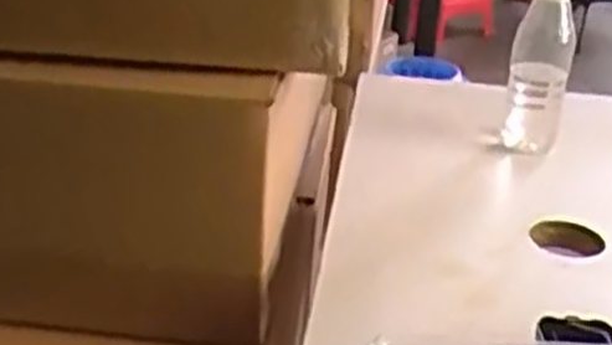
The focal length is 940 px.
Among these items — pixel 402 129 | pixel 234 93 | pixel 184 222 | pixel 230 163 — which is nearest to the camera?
pixel 234 93

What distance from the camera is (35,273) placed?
884 millimetres

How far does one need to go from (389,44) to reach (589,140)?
1.432 metres

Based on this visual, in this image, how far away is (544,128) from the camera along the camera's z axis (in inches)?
34.00

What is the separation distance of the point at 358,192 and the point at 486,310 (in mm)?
162

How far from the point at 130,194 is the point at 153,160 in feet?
0.196

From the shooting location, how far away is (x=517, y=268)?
70.5cm

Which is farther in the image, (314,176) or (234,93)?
(314,176)

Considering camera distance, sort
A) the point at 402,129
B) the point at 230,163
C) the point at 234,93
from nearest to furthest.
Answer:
1. the point at 234,93
2. the point at 230,163
3. the point at 402,129

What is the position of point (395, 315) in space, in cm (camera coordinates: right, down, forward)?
(6.0, 9.6, 62.8)

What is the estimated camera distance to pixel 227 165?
0.722 meters

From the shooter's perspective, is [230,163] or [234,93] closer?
[234,93]

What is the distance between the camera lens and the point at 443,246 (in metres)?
0.722

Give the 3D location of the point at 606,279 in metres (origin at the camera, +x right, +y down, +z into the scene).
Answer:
(0.223, 0.080, 0.700)

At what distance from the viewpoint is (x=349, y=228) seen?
0.710 meters

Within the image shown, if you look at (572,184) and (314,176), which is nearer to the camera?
(572,184)

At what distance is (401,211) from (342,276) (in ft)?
0.398

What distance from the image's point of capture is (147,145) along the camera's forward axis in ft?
2.355

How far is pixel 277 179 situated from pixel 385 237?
93 mm

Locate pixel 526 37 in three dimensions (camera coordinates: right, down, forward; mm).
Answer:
(192, -117, 831)

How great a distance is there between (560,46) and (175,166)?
1.156 feet

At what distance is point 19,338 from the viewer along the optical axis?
764 mm

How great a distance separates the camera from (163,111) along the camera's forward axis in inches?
26.23
